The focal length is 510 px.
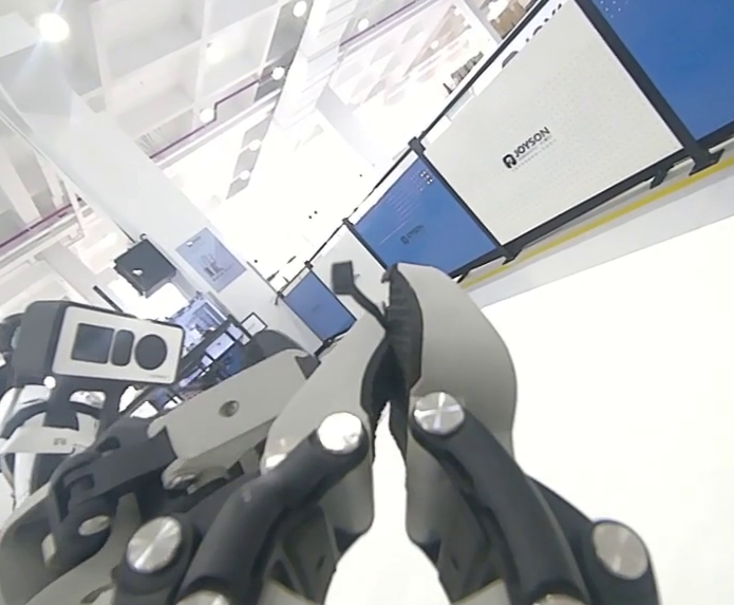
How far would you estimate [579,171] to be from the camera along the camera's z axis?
2.501m

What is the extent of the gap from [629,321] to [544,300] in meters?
0.193

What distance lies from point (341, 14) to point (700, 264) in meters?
7.944

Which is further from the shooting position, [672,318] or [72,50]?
[72,50]

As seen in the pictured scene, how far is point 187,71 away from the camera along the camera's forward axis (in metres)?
6.846

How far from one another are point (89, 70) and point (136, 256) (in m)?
2.512

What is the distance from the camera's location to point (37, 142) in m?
5.096

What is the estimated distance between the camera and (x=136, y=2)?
18.597 ft

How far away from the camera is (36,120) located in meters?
5.023

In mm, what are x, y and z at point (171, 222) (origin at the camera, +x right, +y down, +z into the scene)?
(-2038, -852, 5275)

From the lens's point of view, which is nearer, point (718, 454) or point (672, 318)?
point (718, 454)

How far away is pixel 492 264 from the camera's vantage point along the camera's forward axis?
10.983 ft

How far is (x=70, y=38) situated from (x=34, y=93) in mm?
891

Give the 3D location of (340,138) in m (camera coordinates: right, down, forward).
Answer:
(-0.313, -2.497, 7.418)

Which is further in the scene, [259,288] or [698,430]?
[259,288]

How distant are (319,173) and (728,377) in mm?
7442

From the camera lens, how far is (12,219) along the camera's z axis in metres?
6.729

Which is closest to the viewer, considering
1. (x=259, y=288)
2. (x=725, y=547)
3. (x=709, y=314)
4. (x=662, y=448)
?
(x=725, y=547)

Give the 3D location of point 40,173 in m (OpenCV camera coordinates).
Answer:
(-4.115, -1.637, 6.375)

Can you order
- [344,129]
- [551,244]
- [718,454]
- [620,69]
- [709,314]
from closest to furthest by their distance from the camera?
[718,454] < [709,314] < [620,69] < [551,244] < [344,129]

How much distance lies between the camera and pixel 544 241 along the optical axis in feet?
9.453

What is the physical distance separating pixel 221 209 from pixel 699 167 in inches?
245.26

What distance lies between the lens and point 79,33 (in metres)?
5.474
